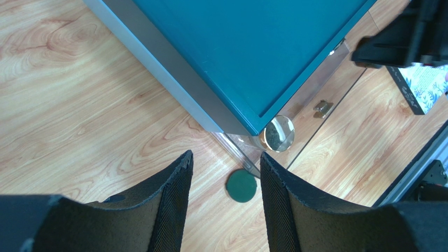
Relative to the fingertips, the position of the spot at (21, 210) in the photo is lower.
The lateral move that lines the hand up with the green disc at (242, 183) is 2.4 centimeters right.
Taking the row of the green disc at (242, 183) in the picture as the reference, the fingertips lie above it.
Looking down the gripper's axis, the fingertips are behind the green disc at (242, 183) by 8.8 centimeters.
